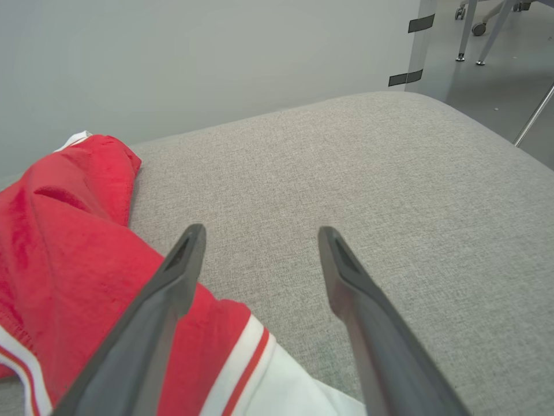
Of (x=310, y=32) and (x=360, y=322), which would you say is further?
(x=310, y=32)

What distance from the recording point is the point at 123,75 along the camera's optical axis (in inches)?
18.87

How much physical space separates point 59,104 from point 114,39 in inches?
6.96

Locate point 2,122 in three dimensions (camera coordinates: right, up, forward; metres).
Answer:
(-0.544, 0.169, 0.494)

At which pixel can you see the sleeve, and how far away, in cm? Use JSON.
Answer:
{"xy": [287, 386], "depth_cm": 11.8}

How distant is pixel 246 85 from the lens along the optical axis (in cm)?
53.4

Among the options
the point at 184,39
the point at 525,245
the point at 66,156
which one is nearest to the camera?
the point at 525,245

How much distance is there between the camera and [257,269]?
19.1 cm

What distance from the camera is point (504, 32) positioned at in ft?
5.450

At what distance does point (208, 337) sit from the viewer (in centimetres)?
11.7

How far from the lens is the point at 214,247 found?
207 millimetres

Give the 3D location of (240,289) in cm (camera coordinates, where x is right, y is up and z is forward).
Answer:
(-2.3, -5.3, 18.1)

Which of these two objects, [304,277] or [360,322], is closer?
[360,322]

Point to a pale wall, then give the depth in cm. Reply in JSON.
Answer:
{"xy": [142, 57], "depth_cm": 46.6}

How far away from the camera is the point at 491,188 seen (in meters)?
0.235

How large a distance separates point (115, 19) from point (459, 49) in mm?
1743

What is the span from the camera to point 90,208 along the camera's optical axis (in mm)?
178

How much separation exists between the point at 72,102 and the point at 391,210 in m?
0.584

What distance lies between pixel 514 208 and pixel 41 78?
0.681 metres
